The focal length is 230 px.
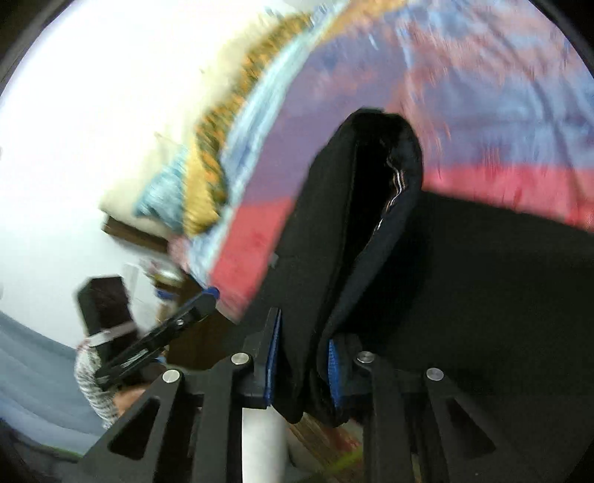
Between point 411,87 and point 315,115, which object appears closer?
point 411,87

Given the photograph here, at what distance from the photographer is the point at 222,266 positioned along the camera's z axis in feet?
1.73

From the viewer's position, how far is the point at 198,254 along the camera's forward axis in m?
0.72

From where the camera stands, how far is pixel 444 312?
13.9cm

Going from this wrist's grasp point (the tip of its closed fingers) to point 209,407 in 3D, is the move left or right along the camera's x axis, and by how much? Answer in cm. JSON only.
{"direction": "left", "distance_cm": 2.9}

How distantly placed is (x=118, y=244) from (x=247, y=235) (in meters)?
1.05

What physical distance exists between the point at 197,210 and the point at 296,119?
0.42m

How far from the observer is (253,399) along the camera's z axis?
6.5 cm

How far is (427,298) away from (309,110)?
46.7cm

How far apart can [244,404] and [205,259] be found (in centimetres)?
65.4

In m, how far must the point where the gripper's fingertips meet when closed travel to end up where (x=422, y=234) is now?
0.12

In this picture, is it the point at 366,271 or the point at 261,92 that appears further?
the point at 261,92

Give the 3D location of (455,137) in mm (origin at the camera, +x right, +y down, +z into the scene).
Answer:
(165, -124, 176)

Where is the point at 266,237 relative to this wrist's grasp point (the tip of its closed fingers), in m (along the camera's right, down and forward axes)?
(-0.065, -0.066, 0.276)

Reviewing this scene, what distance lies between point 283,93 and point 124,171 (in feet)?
2.57

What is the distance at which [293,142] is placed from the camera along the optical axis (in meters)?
0.45

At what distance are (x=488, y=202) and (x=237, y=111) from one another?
864 mm

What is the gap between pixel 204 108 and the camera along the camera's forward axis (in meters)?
0.85

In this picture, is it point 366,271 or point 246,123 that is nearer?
point 366,271

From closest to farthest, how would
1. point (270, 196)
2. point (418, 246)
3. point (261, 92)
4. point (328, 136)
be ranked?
point (418, 246) < point (328, 136) < point (270, 196) < point (261, 92)

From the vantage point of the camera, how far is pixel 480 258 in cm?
13.0

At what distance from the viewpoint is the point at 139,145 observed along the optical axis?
0.76 m

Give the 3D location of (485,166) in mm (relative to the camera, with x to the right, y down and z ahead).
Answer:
(171, -81, 146)

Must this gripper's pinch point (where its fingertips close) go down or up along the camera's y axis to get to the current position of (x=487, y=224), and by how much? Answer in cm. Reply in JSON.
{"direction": "up", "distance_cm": 5.9}

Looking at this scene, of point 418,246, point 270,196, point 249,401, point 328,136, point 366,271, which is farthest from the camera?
point 270,196

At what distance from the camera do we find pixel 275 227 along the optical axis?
15.42 inches

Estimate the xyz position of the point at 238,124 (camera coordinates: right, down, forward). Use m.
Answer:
(-0.220, -0.455, 0.681)
